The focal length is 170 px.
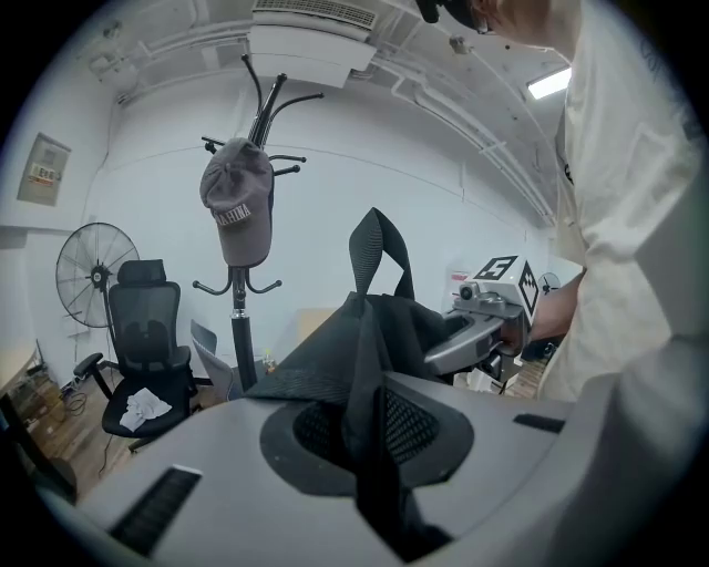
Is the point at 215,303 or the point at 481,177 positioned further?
the point at 481,177

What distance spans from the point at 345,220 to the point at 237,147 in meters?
1.205

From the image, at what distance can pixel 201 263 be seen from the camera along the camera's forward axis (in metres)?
1.046

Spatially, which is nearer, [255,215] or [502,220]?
[255,215]

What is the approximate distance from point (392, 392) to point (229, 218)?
14.60 inches

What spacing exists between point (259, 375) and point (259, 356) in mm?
501

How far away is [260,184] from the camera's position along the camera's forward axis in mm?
284

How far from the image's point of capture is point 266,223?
33.9cm

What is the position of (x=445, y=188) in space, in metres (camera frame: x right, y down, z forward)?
(1.078, -1.177, 1.704)

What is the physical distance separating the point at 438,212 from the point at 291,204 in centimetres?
154.6

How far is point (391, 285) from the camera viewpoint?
5.385 feet

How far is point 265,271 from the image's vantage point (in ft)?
4.058

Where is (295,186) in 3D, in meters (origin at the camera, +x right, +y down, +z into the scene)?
(-0.501, -0.817, 1.202)

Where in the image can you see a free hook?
[301,100]

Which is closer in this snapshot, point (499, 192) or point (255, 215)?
point (255, 215)

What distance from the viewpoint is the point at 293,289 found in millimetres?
1331

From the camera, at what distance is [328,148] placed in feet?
4.007

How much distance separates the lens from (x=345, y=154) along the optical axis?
127.8 cm
